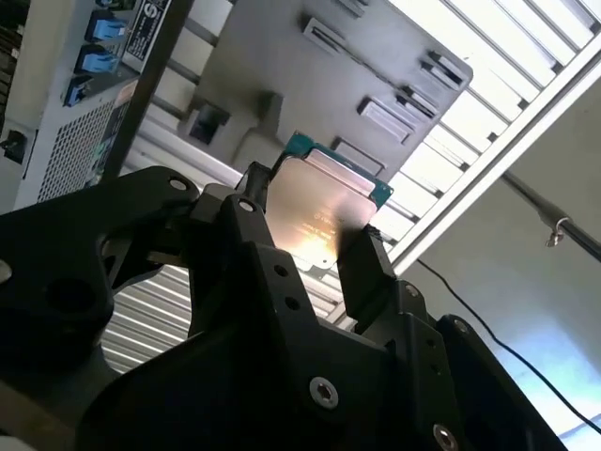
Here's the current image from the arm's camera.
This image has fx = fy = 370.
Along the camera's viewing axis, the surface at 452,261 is 1533 millimetres out.
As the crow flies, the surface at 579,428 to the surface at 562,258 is 1437 millimetres.
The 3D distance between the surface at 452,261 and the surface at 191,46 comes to 1436 millimetres.
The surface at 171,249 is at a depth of 102 millimetres.
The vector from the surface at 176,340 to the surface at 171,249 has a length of 491 millimetres.
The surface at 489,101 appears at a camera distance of 369 millimetres.
